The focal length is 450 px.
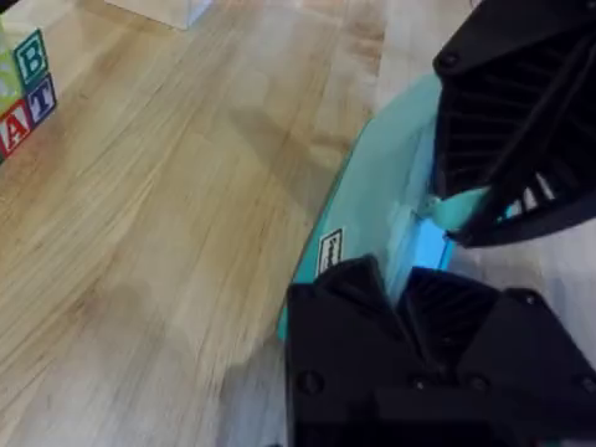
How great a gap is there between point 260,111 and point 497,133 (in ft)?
0.733

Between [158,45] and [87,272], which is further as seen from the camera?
[158,45]

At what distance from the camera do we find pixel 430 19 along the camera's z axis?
20.73 inches

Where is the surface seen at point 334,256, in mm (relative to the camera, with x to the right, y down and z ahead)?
(17, 16, 215)

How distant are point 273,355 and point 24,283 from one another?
0.138 m

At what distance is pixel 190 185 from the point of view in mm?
299

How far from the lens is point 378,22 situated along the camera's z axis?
0.492 m

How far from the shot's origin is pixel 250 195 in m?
0.305

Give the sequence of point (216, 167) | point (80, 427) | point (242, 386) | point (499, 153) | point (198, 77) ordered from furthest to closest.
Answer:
point (198, 77), point (216, 167), point (242, 386), point (80, 427), point (499, 153)

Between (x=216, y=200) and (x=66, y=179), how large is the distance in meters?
0.094

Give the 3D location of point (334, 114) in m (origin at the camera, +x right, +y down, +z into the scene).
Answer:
(0.030, -0.091, 0.380)

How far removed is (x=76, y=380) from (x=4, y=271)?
0.244 ft

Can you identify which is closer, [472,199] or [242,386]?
[472,199]

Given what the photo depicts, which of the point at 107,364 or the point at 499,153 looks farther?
the point at 107,364

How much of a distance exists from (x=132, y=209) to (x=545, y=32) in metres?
0.229

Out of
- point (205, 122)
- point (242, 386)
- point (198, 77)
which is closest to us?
point (242, 386)

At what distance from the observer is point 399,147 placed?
212mm

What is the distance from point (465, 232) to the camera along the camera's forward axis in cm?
16.9

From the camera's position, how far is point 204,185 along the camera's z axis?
0.301 m

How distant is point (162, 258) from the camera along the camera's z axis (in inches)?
10.28

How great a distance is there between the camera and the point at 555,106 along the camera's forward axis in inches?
6.30

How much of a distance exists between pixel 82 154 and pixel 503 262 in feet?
0.973

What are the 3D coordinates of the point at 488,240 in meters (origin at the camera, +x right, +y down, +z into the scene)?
(0.068, 0.006, 0.166)
